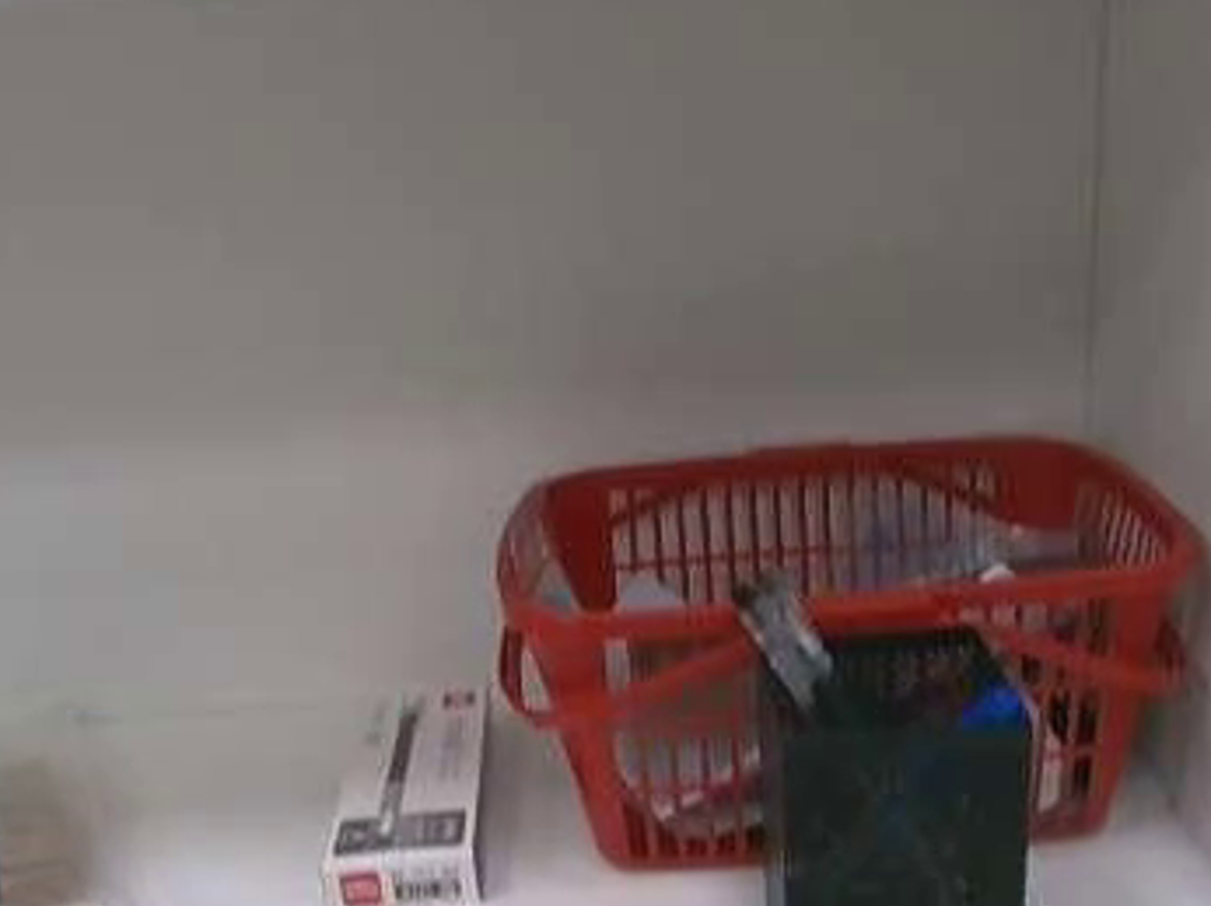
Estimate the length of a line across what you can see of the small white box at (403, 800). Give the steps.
Physical span: about 5.9 cm
Edges: (338, 799), (482, 802)
Span in the image = sqrt((482 - 338)^2 + (802 - 799)^2) = 144 px
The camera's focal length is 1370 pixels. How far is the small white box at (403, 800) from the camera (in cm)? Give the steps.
Depth = focal length * physical span / span in the image = 1370 * 5.9 / 144 = 56.1 cm
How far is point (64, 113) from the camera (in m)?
0.572
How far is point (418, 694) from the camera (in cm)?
63.0
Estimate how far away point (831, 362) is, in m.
0.609
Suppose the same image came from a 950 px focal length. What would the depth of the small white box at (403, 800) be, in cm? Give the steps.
Depth = focal length * physical span / span in the image = 950 * 5.9 / 144 = 38.9 cm
